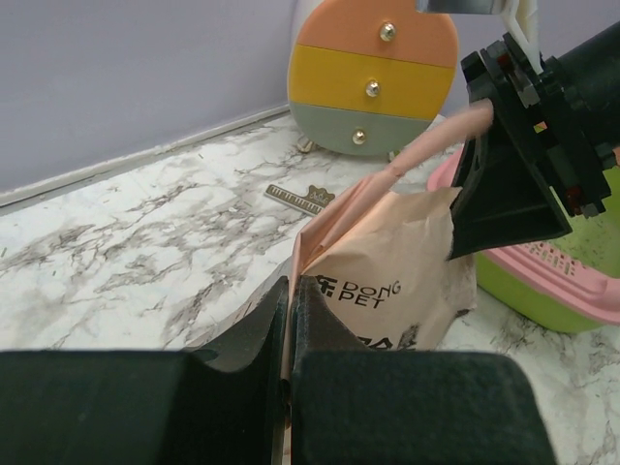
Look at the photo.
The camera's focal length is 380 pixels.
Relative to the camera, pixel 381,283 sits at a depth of 6.4 in.
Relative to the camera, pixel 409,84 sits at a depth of 20.6 in.
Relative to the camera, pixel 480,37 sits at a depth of 27.4 in.
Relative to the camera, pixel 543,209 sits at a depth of 8.4 in.
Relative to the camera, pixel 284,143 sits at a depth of 24.8 in.
